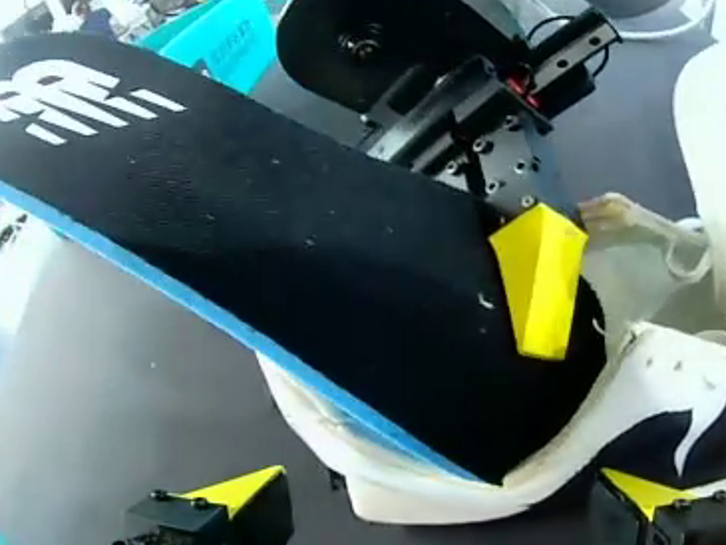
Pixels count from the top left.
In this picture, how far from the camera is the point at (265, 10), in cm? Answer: Maybe 58.4 cm.
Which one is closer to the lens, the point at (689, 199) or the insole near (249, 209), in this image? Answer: The insole near (249, 209), by the look of it.
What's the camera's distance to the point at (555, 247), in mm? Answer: 106 mm or so.
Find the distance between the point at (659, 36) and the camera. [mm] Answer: 372 mm.
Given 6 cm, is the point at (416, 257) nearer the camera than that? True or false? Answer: false
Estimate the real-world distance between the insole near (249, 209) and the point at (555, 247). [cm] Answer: They're about 7.9 cm apart.
